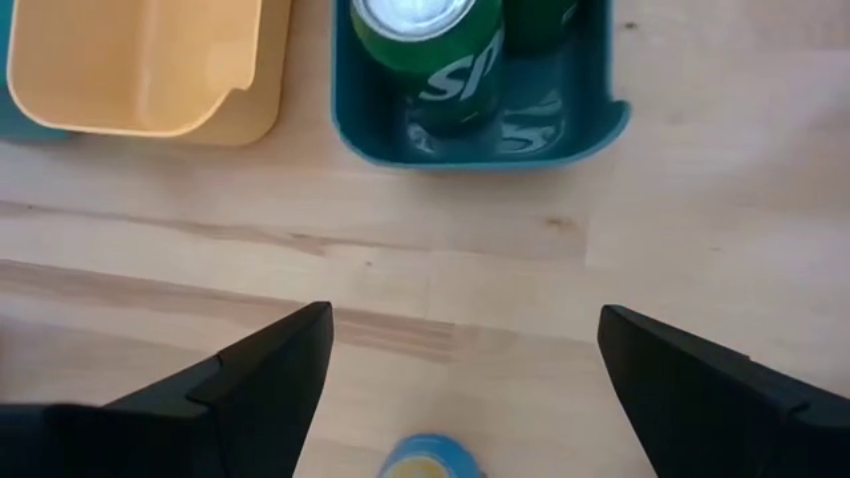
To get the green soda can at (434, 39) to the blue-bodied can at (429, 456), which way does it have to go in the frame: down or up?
Down.

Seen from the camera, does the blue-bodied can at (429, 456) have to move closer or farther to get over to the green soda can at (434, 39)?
Closer.

